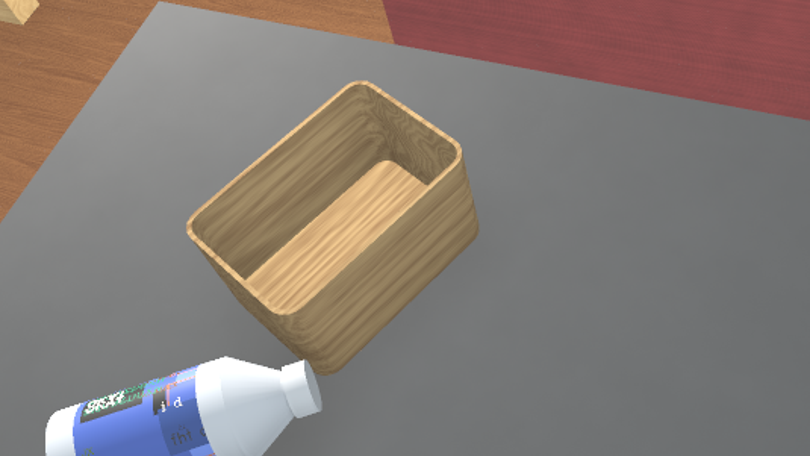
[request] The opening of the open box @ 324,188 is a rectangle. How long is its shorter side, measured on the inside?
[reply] around 91mm
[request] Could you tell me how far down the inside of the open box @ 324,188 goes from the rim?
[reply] around 78mm
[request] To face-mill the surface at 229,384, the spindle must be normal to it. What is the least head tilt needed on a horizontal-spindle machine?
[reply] around 57°
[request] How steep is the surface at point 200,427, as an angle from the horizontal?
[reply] around 33°
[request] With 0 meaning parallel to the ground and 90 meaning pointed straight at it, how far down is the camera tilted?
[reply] around 55°
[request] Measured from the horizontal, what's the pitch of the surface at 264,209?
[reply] around 90°
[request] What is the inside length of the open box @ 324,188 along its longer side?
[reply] around 137mm
